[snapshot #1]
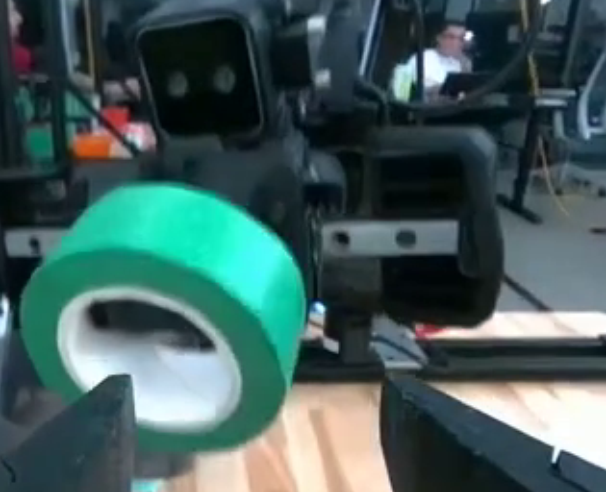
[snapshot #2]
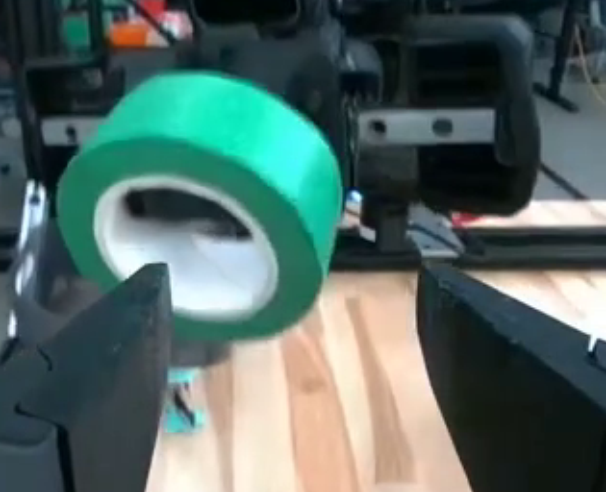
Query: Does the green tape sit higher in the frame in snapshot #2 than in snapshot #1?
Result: yes
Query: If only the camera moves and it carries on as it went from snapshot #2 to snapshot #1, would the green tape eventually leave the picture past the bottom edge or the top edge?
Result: the bottom edge
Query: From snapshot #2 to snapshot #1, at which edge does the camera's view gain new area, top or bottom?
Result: top
